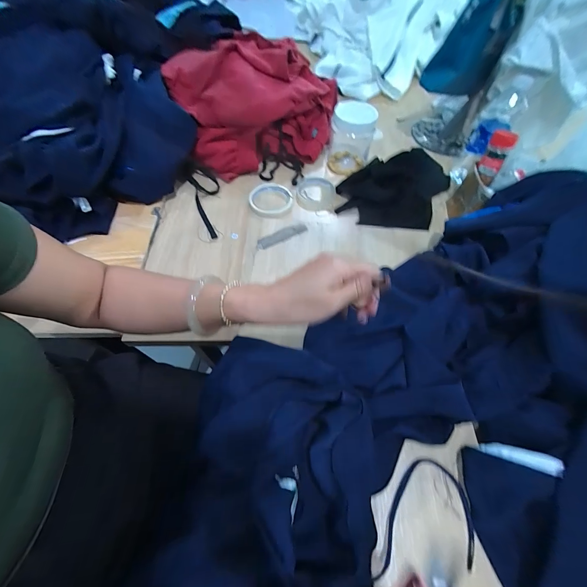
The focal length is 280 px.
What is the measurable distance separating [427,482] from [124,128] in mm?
727

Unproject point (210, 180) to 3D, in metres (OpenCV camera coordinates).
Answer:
(-0.192, -0.261, 0.636)

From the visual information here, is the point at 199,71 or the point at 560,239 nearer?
the point at 560,239

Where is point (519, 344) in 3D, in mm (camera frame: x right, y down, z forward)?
(270, 61, 330)

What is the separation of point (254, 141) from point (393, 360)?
55.8cm

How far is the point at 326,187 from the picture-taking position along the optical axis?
0.634 meters

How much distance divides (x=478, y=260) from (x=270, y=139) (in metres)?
0.502

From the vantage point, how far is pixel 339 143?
70.2 cm

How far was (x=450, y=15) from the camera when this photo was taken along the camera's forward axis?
0.864 meters

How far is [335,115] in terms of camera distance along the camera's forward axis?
22.82 inches

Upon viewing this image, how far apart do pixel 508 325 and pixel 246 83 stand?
0.647 m

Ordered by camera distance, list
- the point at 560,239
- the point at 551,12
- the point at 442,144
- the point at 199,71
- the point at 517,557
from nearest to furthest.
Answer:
the point at 517,557, the point at 560,239, the point at 551,12, the point at 199,71, the point at 442,144

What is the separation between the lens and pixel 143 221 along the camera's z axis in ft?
1.869

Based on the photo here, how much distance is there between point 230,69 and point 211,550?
2.557ft

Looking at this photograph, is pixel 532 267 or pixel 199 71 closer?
pixel 532 267

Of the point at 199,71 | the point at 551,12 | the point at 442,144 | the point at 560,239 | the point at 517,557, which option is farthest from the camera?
the point at 442,144

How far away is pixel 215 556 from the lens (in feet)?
0.898

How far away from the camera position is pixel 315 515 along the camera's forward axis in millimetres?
282

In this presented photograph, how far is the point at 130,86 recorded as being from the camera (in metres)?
0.568

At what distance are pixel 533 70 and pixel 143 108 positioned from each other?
2.371 feet

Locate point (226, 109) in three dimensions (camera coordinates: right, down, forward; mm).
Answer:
(-139, -384, 574)

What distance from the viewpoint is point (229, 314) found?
28.2 cm

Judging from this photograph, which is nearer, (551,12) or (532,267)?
(532,267)
